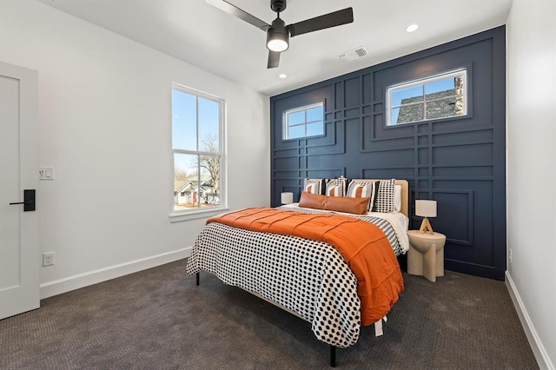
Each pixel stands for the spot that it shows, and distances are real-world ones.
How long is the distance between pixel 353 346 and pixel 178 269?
7.36ft

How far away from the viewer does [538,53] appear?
1.57m

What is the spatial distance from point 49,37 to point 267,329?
336cm

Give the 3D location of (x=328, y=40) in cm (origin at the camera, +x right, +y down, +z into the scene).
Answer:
(62, -175, 291)

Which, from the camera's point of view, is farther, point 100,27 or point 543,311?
point 100,27

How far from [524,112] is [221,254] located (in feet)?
9.07

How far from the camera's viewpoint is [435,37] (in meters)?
2.85

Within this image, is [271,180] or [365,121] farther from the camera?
[271,180]

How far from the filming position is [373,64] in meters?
3.52

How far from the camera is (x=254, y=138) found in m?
4.59

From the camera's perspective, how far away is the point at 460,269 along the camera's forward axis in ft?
9.48

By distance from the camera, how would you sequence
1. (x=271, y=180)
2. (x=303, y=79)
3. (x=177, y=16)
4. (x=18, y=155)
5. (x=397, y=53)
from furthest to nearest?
(x=271, y=180)
(x=303, y=79)
(x=397, y=53)
(x=177, y=16)
(x=18, y=155)

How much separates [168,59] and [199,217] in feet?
7.46

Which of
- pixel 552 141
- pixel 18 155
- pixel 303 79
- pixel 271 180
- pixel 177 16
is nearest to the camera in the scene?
pixel 552 141

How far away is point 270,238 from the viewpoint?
1.86m

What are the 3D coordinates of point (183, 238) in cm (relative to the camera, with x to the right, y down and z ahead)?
(-138, 78, 350)

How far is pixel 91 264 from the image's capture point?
262cm

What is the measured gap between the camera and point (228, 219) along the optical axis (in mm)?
2359

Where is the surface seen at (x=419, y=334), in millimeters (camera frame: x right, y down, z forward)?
(1011, 1074, 1718)

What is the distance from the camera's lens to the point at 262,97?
4750mm

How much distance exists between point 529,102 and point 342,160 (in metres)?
2.30

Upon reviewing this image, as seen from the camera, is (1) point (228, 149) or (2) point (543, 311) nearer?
(2) point (543, 311)

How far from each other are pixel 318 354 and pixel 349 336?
29 cm
